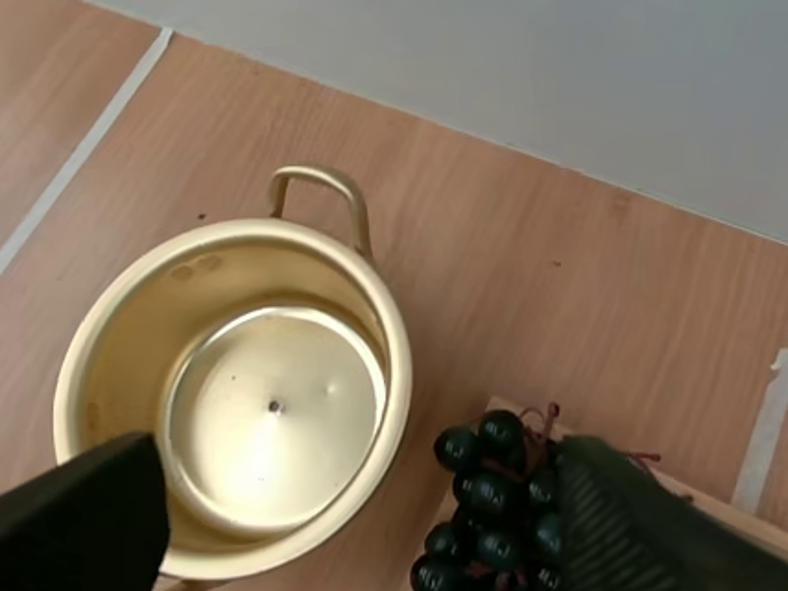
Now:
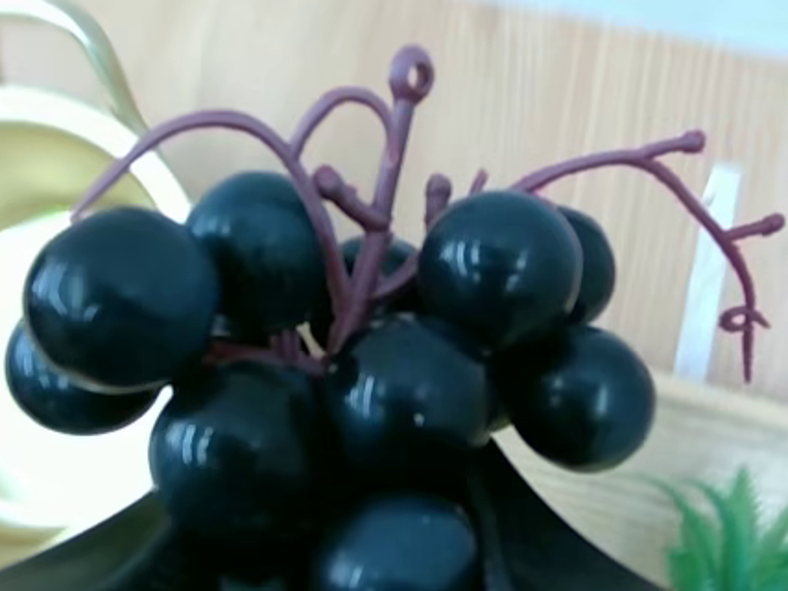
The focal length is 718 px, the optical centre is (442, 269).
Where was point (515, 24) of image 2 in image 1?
[641, 212]
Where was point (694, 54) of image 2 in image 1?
[778, 257]
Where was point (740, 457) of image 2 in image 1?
hidden
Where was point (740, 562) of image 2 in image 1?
out of view
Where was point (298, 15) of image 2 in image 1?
[477, 180]
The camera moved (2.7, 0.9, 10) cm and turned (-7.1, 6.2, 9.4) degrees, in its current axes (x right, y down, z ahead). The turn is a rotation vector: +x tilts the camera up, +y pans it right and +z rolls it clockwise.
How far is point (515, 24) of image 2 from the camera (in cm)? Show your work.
Same point in image 1: (641, 212)
Lens distortion: small
With the camera's turn undone = (641, 212) rotated by (7.1, -6.2, -9.4) degrees = (544, 98)
Disparity in y = 98 - 24 = 74 px
Pixels from centre = 98 - 269 = -171 px
Depth = (focal length * move down - pixels from centre * move ahead) / disparity = (718 * 0.9 - (-171) * 10) / 74 = (646.2 - (-1710)) / 74 = 2356.2 / 74 = 31.8 cm
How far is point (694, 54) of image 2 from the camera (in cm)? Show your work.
Same point in image 1: (778, 257)
Lens distortion: small
With the camera's turn undone = (778, 257) rotated by (7.1, -6.2, -9.4) degrees = (678, 123)
Disparity in y = 123 - 54 = 69 px
Pixels from centre = 123 - 269 = -146 px
Depth = (focal length * move down - pixels from centre * move ahead) / disparity = (718 * 0.9 - (-146) * 10) / 69 = (646.2 - (-1460)) / 69 = 2106.2 / 69 = 30.5 cm
